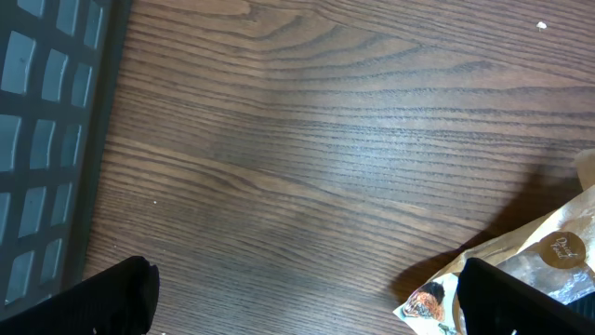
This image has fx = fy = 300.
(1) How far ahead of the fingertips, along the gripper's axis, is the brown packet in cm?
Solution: 8.6
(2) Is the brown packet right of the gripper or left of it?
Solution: right
